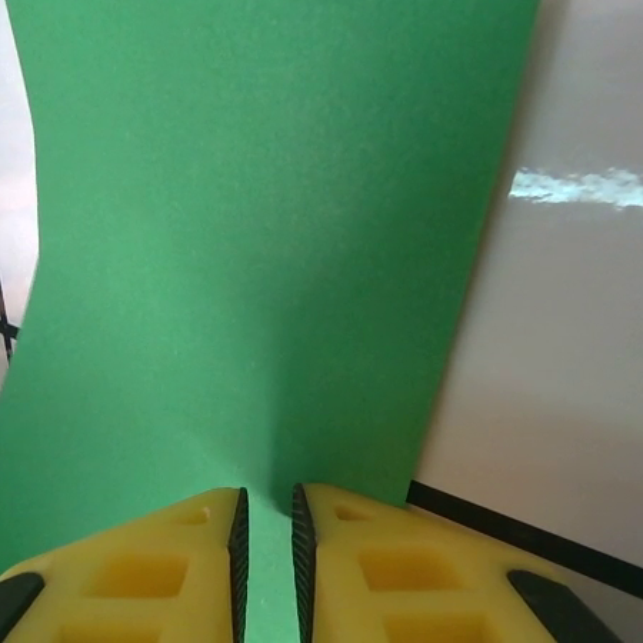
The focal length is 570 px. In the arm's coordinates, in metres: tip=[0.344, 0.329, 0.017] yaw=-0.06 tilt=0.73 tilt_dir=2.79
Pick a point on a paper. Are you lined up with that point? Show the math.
Paper: pixel (260, 229)
Where the gripper would land if lowered vertically: (288, 502)
Offset right in the image ≈ -0.004 m
Offset up in the image ≈ 0.047 m
Image right, in the arm's axes = (cos(yaw), sin(yaw)) = (cos(-0.06), sin(-0.06)) = (0.998, -0.060)
Image up, in the arm's axes = (-sin(yaw), cos(yaw)) = (0.060, 0.998)
Move = offset right * image right + offset up * image up = -0.004 * (0.998, -0.060) + 0.047 * (0.060, 0.998) = (-0.001, 0.047) m
New position = tip + move = (0.344, 0.329) + (-0.001, 0.047) = (0.343, 0.376) m
Length of the move = sqrt((-0.001)^2 + 0.047^2) = 0.047 m
Lined up (within 0.02 m)? 0.047 >= 0.02, so no
